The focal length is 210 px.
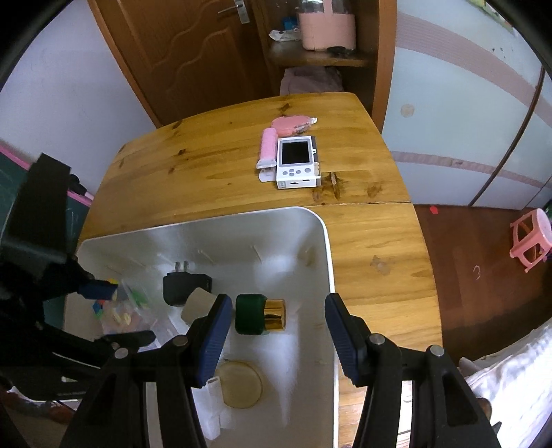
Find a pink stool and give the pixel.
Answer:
[530,238]

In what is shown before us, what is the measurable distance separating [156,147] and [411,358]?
55.1 centimetres

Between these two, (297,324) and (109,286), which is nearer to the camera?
(109,286)

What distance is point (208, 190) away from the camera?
0.305 metres

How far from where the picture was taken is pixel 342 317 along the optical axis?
0.091m

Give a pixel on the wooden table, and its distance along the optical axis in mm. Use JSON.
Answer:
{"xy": [207, 165], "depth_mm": 331}

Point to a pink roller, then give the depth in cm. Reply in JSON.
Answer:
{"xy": [269, 145], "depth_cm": 29.1}

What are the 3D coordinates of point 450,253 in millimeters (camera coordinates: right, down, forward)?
(865, 47, 826)

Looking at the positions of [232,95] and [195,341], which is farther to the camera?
[232,95]

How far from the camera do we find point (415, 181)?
795 millimetres

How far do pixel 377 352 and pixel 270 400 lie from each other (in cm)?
16.7

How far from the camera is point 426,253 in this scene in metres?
0.213

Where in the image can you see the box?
(128, 310)

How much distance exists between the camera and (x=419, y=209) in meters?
0.953

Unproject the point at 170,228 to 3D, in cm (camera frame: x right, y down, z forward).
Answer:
(-10.2, -1.4, 18.1)

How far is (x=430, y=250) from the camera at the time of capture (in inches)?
33.74

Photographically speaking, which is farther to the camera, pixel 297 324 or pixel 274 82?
pixel 274 82

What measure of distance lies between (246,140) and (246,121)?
70 mm

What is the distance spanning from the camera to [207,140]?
36.8 centimetres

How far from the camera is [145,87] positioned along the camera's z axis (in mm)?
863

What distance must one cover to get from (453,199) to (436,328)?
109.9 centimetres

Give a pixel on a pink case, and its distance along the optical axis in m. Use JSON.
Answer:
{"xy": [290, 124], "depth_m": 0.321}

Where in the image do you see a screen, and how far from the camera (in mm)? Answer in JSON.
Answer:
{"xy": [297, 159], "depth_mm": 269}
